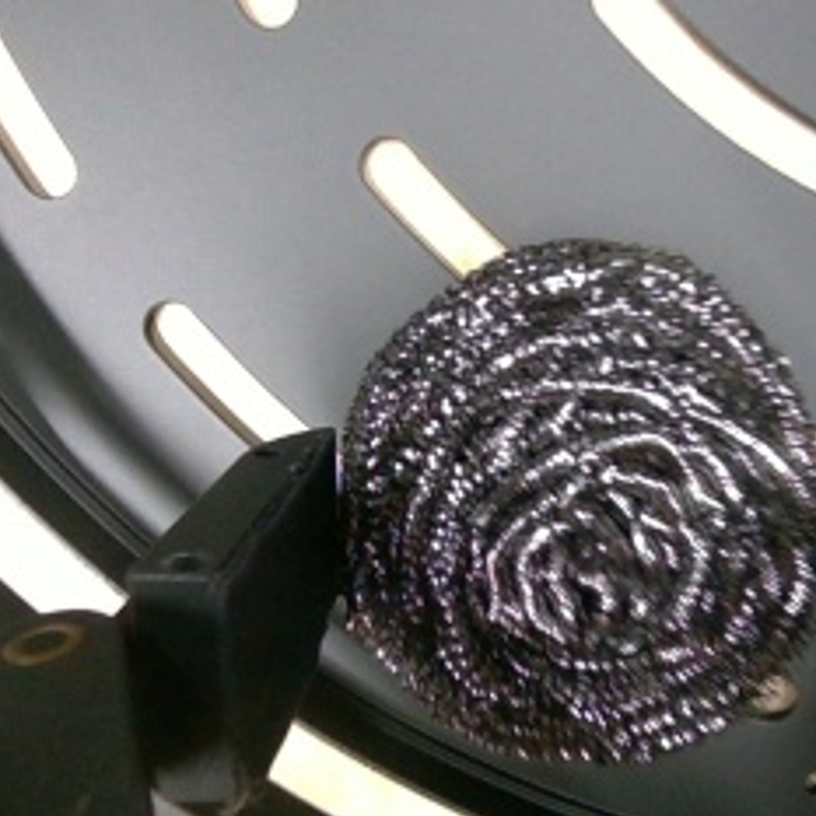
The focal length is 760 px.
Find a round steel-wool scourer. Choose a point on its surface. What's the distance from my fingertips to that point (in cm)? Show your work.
Where the fingertips would meet: at (570, 464), depth ≈ 11.2 cm
Round steel-wool scourer: at (590, 541), depth ≈ 7.5 cm
Ahead = object depth − fingertip depth = 7.5 − 11.2 = -3.7 cm
Right of the fingertips ≈ -0.1 cm
Down from the fingertips ≈ 0.5 cm
Straight-line distance = √(ahead² + right² + down²) = √((-3.7)² + (-0.1)² + 0.5²) = 3.7 cm
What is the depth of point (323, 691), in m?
0.12
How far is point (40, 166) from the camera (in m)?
0.11
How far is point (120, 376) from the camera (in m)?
0.12
